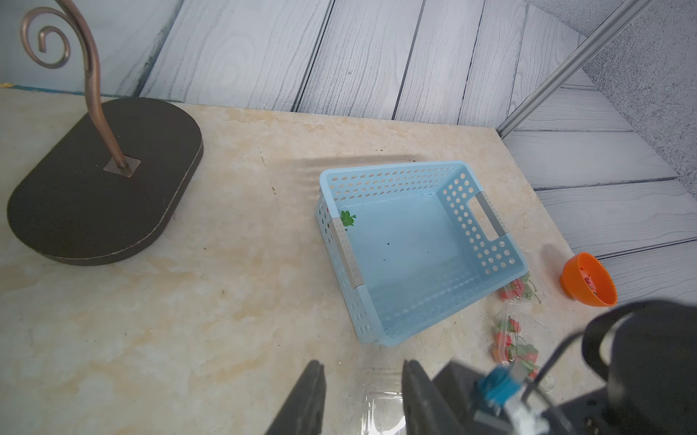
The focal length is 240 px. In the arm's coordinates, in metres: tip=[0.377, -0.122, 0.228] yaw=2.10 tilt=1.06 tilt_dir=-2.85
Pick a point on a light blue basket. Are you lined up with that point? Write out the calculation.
Light blue basket: pixel (417, 261)
Going straight down, the gripper lands at: (277, 376)
Gap right in the picture ≈ 0.198 m
Gap up in the picture ≈ 0.152 m
Picture right, in the arm's axes = (cos(yaw), sin(yaw)) = (cos(2.10), sin(2.10)) = (-0.505, 0.863)
Picture up, in the arm's axes = (-sin(yaw), cos(yaw)) = (-0.863, -0.505)
Move = gap right × picture right + gap up × picture up = 0.198 × (-0.505, 0.863) + 0.152 × (-0.863, -0.505) = (-0.231, 0.094) m
New position = tip + move = (0.377, -0.122) + (-0.231, 0.094) = (0.146, -0.028) m
Distance to move = √((-0.231)² + 0.094²) = 0.249 m
Lined up (within 0.02 m)? 0.249 ≥ 0.02, so no
